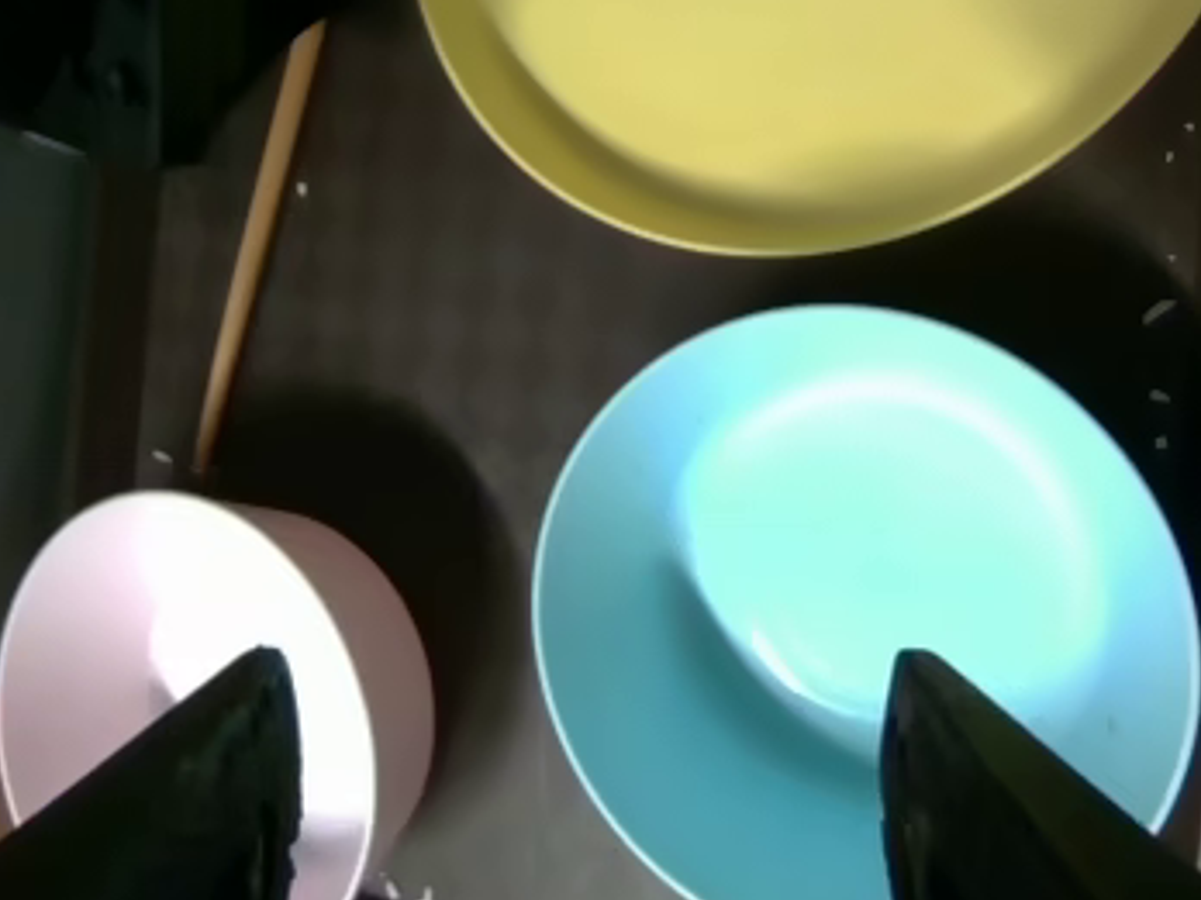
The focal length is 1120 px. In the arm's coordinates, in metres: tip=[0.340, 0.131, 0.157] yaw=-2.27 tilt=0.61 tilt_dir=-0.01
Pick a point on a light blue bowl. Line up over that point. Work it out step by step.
Light blue bowl: at (850, 498)
Spot straight below the gripper: (881, 524)
Error right in the image: about -0.007 m
Error up in the image: about 0.006 m
Image right, in the arm's axes = (cos(yaw), sin(yaw)) = (cos(-2.27), sin(-2.27)) = (-0.644, -0.765)
Image up, in the arm's axes = (-sin(yaw), cos(yaw)) = (0.765, -0.644)
Move = error right * image right + error up * image up = -0.007 * (-0.644, -0.765) + 0.006 * (0.765, -0.644) = (0.009, 0.001) m
Goal = tip + move = (0.340, 0.131) + (0.009, 0.001) = (0.349, 0.132) m
Distance to move = sqrt(0.009^2 + 0.001^2) = 0.009 m
Lined up before the move (within 0.02 m)? 0.009 < 0.02, so yes
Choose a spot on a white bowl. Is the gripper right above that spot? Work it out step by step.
White bowl: at (177, 581)
Spot straight below the gripper: (881, 524)
Error right in the image: about -0.186 m
Error up in the image: about -0.026 m
Image right, in the arm's axes = (cos(yaw), sin(yaw)) = (cos(-2.27), sin(-2.27)) = (-0.644, -0.765)
Image up, in the arm's axes = (-sin(yaw), cos(yaw)) = (0.765, -0.644)
Move = error right * image right + error up * image up = -0.186 * (-0.644, -0.765) + (-0.026) * (0.765, -0.644) = (0.100, 0.159) m
Goal = tip + move = (0.340, 0.131) + (0.100, 0.159) = (0.440, 0.290) m
Distance to move = sqrt(0.100^2 + 0.159^2) = 0.188 m
Lined up (within 0.02 m)? 0.188 >= 0.02, so no
